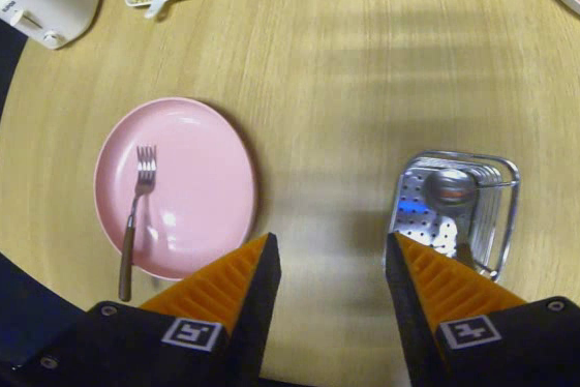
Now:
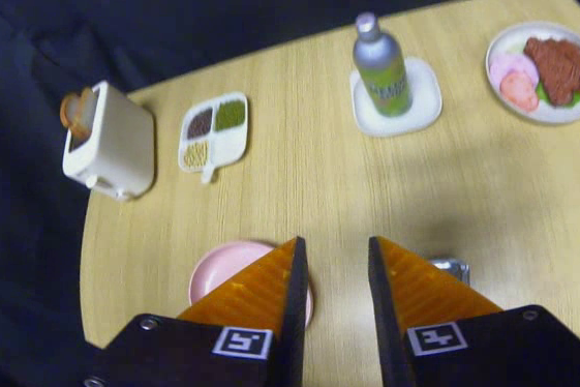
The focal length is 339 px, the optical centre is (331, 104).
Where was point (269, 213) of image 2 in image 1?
[221, 62]
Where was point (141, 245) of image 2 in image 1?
[60, 104]
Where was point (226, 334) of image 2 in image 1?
on the gripper
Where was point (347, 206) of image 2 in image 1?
[330, 59]
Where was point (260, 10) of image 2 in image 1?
out of view
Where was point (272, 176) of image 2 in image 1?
[235, 18]
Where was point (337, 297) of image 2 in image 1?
[288, 191]
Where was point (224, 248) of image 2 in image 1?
[154, 105]
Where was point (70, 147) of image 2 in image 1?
out of view
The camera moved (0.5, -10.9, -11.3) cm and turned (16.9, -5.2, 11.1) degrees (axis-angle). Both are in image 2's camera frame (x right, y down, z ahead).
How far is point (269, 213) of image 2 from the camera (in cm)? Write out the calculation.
Same point in image 1: (221, 62)
Lens distortion: too large to triangulate
Depth by eye ≈ 47.7 cm
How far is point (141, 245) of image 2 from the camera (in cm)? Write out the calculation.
Same point in image 1: (60, 104)
Lens distortion: too large to triangulate
Depth by eye ≈ 49.8 cm
